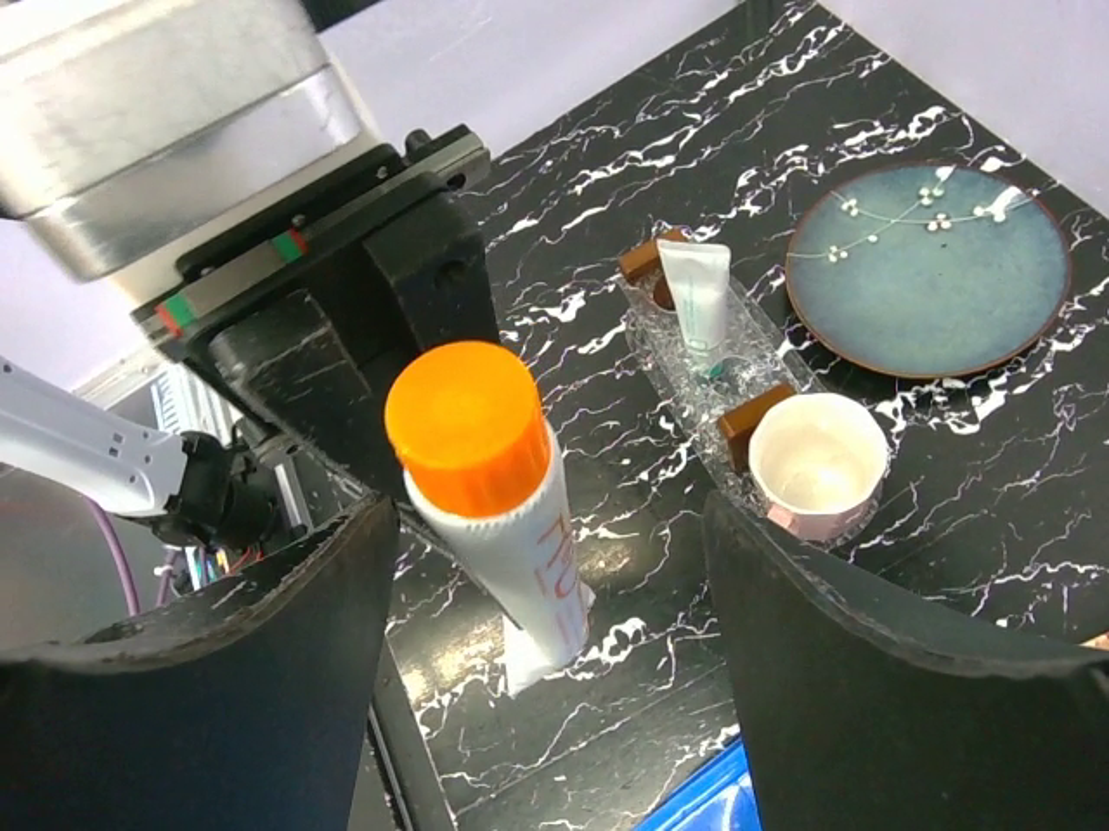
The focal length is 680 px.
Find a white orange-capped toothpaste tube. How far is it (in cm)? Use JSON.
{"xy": [472, 437], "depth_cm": 11.2}
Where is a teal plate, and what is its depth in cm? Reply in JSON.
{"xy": [929, 269], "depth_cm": 57.1}
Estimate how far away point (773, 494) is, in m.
0.430
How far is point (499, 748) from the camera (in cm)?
52.8
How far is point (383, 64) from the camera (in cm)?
68.6
